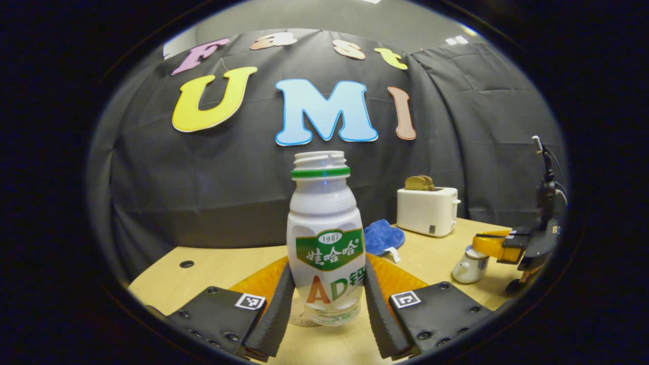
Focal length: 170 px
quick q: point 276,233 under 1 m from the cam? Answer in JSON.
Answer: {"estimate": true}
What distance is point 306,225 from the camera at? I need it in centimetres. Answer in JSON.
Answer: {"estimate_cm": 9}
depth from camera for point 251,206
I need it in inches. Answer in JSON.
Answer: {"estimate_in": 17}
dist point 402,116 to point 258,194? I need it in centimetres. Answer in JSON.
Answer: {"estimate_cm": 67}
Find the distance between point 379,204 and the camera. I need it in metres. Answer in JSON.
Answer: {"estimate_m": 0.57}
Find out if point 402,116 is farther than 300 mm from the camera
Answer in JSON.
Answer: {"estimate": true}
